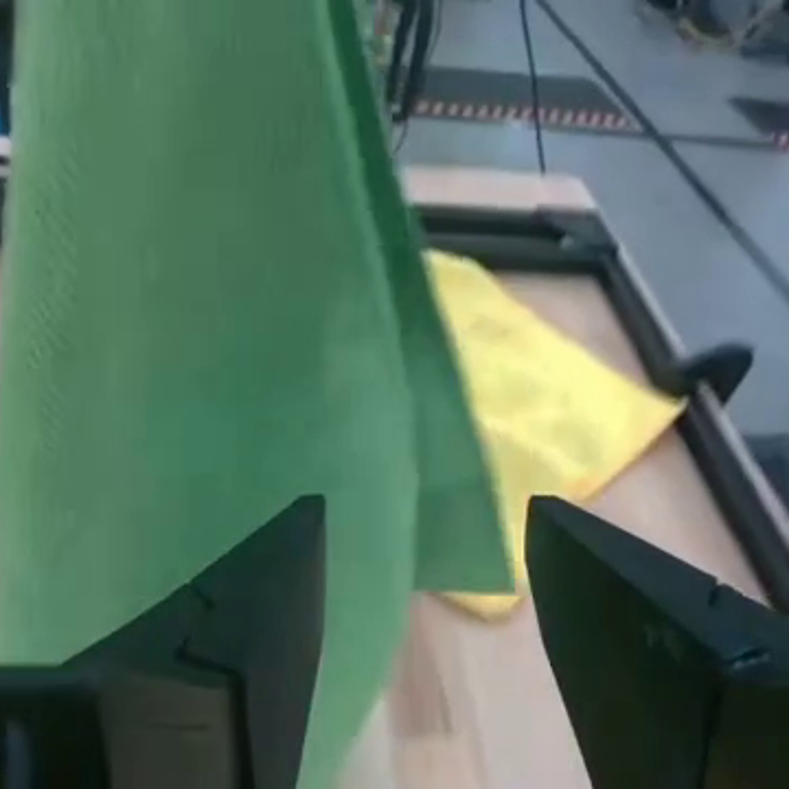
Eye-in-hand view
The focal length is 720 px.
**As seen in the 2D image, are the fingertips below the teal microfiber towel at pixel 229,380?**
Yes.

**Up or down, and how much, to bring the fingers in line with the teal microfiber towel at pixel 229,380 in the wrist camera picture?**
Just 0.012 meters up.

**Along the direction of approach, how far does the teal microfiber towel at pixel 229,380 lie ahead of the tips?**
0.031 meters more.

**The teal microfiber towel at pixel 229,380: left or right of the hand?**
Left for the teal microfiber towel at pixel 229,380.

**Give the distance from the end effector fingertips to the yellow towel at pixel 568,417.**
roughly 0.393 meters

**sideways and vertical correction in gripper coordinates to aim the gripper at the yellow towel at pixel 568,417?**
Move the gripper 0.129 meters right and 0.124 meters down.

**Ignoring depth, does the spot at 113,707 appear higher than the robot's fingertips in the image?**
No.

